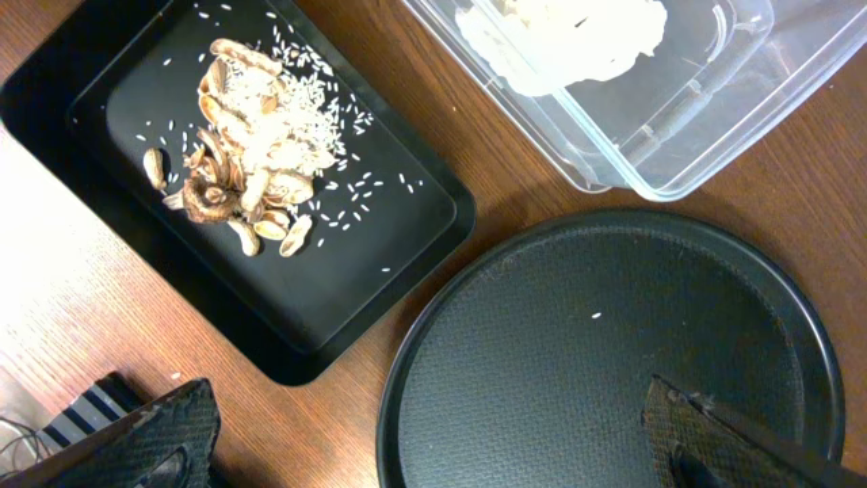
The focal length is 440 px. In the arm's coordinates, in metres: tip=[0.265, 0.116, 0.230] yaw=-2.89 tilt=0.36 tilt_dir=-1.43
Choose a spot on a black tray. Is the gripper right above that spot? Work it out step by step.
Black tray: pixel (95, 86)
Going straight down, the gripper lands at: (420, 261)
Offset right in the picture ≈ -0.234 m
Offset up in the picture ≈ 0.125 m
Picture right, in the arm's axes = (cos(yaw), sin(yaw)) = (cos(-2.89), sin(-2.89)) = (-0.969, -0.249)
Picture up, in the arm's axes = (-sin(yaw), cos(yaw)) = (0.249, -0.969)
Move = offset right × picture right + offset up × picture up = -0.234 × (-0.969, -0.249) + 0.125 × (0.249, -0.969) = (0.258, -0.063) m
Goal = tip + move = (0.265, 0.116) + (0.258, -0.063) = (0.523, 0.053) m
Distance to move = √(0.258² + (-0.063)²) = 0.266 m
Lined up (within 0.02 m)? 0.266 ≥ 0.02, so no
